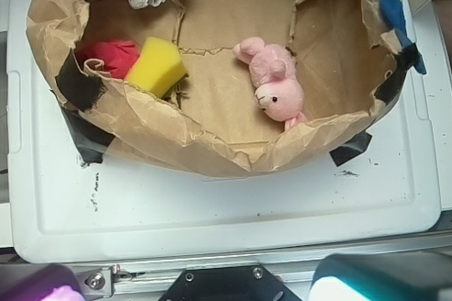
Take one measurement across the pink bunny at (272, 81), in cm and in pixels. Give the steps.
True size ≈ 3.4 cm
Opposite edges: (257, 88), (295, 71)
Size in the image = sqrt((295 - 257)^2 + (88 - 71)^2) = 42 px
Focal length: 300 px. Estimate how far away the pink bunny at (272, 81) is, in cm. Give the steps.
Distance = focal length * true size / size in the image = 300 * 3.4 / 42 = 24.3 cm
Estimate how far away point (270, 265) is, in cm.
27.5
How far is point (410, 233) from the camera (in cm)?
27.6
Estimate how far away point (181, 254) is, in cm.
28.0
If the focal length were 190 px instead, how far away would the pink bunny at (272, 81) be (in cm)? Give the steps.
Distance = focal length * true size / size in the image = 190 * 3.4 / 42 = 15.4 cm
